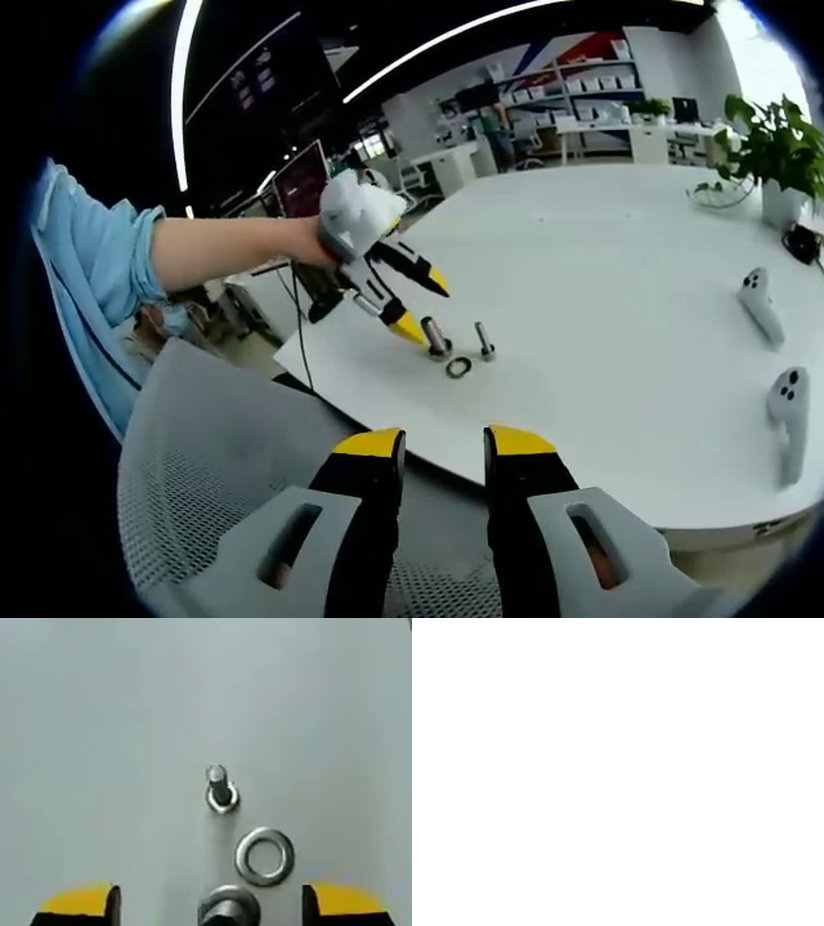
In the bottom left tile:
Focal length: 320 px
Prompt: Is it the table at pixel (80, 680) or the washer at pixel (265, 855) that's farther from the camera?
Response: table

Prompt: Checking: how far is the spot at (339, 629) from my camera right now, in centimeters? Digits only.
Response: 23.9

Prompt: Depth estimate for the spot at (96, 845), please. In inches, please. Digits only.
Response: 8.2

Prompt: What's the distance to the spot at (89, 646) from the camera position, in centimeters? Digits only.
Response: 26.4

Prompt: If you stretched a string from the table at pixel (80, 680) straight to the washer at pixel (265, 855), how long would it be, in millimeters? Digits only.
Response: 202

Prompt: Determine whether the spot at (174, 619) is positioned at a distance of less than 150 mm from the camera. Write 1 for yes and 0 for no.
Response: 0

